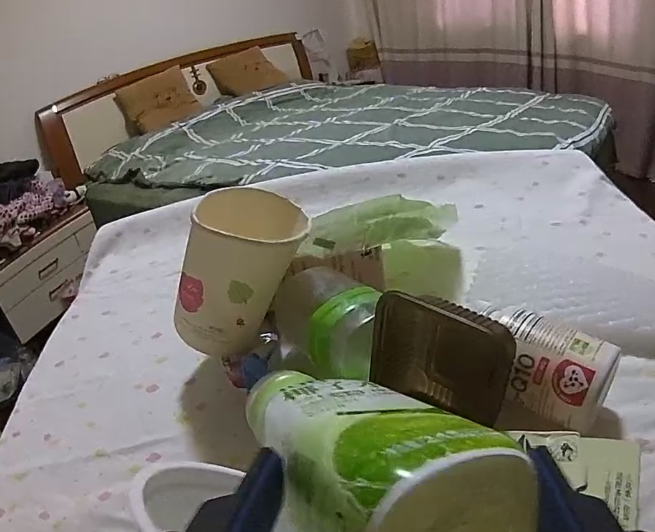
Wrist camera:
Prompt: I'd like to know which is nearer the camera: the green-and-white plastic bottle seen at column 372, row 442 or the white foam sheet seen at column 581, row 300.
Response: The green-and-white plastic bottle

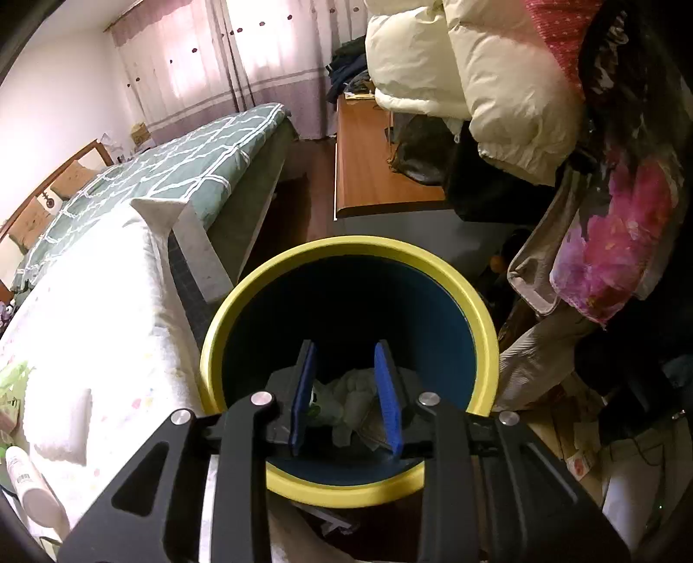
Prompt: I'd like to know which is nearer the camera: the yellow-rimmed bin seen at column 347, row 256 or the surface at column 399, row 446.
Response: The surface at column 399, row 446

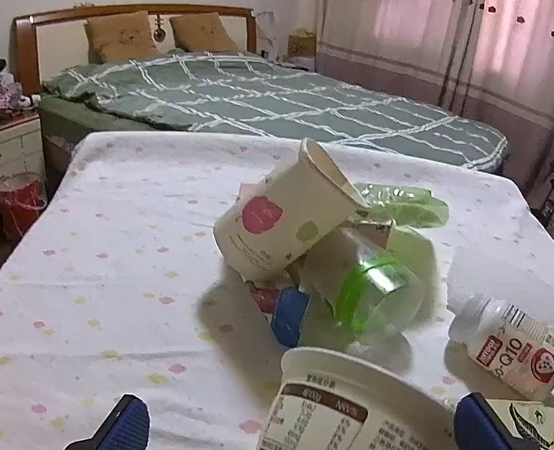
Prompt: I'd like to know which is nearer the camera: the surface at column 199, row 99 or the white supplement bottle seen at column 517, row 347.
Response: The white supplement bottle seen at column 517, row 347

